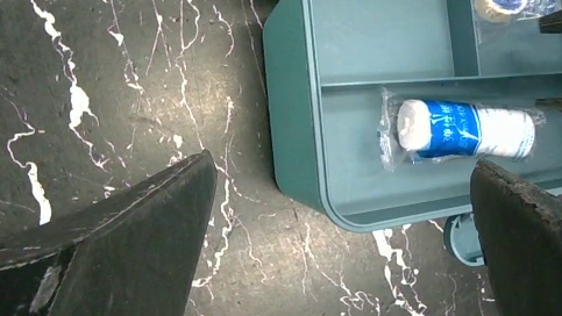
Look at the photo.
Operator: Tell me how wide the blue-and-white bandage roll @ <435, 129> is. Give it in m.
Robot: 0.030 metres.
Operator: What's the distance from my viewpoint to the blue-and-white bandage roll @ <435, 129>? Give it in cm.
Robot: 25.4 centimetres.
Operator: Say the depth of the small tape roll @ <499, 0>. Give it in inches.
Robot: 11.5 inches.
